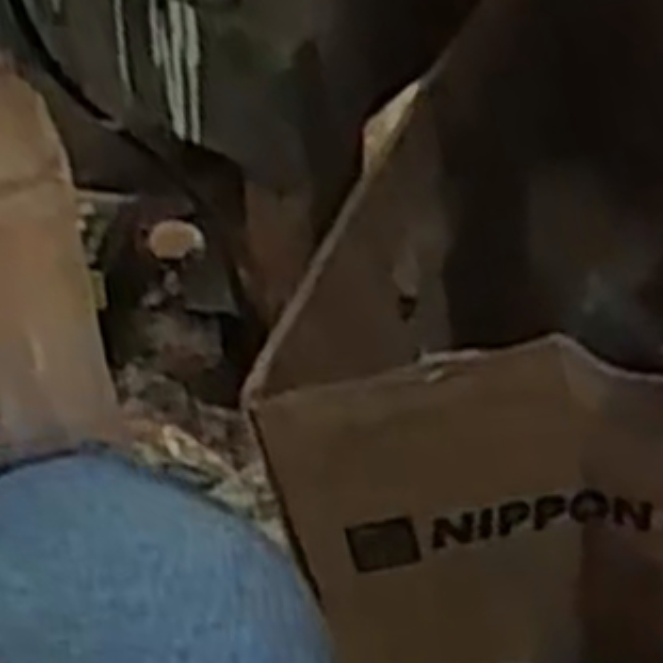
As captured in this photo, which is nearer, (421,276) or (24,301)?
(421,276)

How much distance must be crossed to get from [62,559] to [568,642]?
13.17 inches

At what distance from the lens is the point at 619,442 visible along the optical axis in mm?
617

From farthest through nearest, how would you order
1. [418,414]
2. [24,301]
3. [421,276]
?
[24,301]
[421,276]
[418,414]

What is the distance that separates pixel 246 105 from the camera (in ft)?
2.621

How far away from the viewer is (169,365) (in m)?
1.046

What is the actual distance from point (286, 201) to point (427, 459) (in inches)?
8.29

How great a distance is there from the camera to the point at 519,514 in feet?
2.140

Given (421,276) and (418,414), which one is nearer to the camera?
(418,414)

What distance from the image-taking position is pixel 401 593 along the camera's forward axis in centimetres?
67.9

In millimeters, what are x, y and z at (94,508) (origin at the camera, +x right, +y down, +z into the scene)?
(-58, 44, 423)

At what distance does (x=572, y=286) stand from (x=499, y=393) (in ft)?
0.825

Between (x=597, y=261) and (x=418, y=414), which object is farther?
(x=597, y=261)

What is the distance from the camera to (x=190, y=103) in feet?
2.688

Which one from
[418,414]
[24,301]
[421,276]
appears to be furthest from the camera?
[24,301]

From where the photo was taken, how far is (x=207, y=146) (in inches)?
32.55

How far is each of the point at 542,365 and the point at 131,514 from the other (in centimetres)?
22.1

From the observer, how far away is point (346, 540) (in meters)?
0.660

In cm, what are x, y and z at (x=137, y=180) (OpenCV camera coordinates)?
(-11.2, -8.8, 100.4)

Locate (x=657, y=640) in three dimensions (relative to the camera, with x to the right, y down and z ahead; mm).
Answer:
(133, 126, 677)

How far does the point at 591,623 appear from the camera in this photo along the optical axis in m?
0.680

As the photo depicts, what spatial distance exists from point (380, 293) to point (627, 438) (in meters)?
0.158

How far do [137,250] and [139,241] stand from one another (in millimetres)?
13
